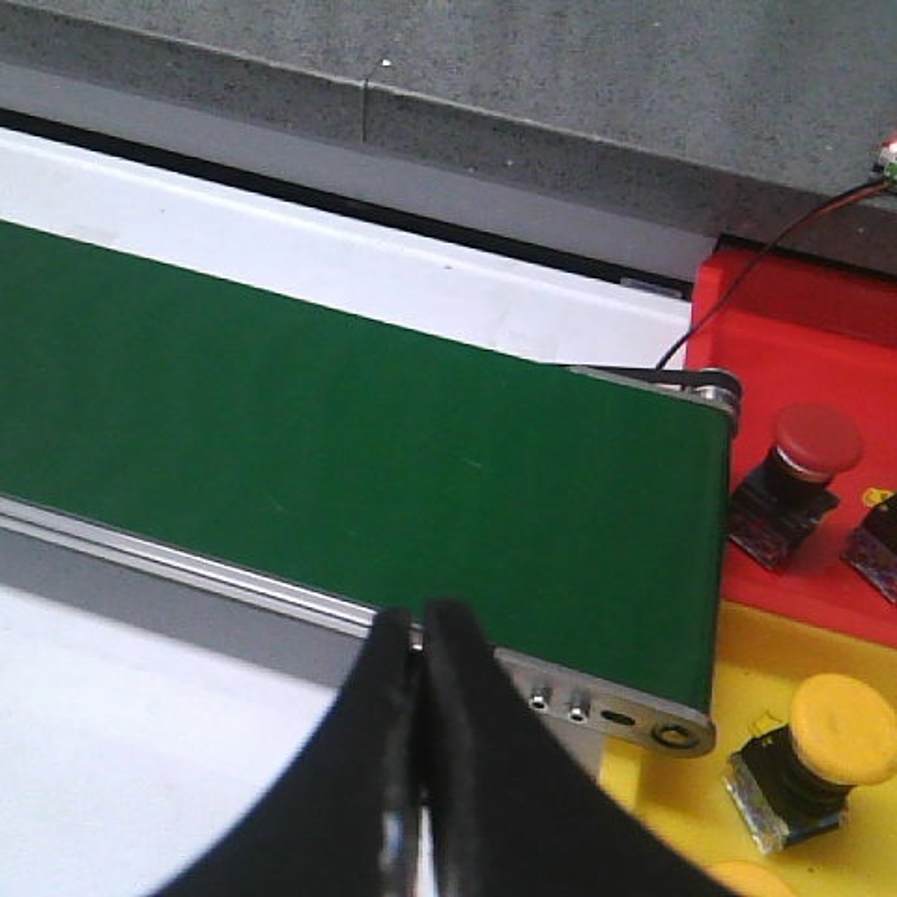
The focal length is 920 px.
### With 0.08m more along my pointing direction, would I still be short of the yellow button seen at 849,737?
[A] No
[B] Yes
[B]

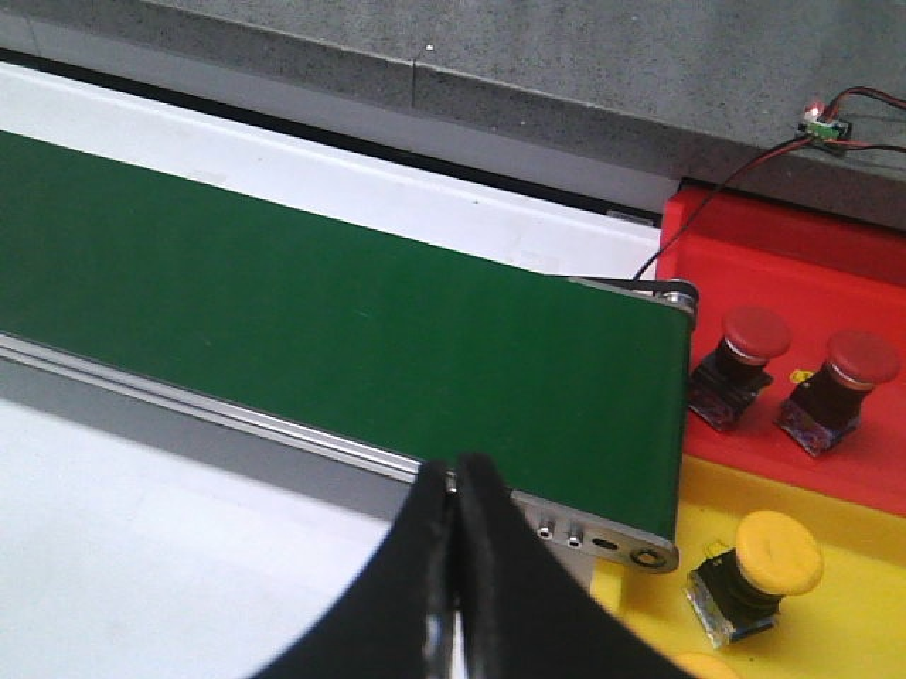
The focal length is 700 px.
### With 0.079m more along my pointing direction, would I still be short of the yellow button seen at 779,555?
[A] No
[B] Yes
[B]

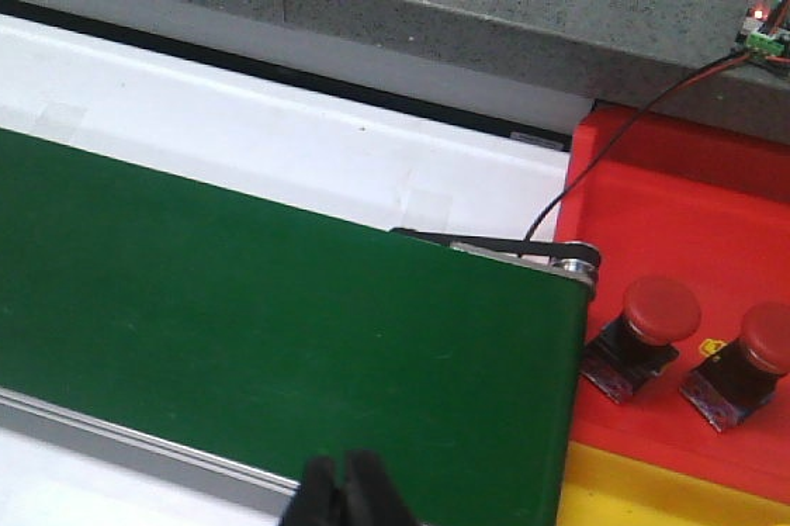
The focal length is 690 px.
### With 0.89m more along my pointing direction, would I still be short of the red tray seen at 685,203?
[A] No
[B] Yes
[A]

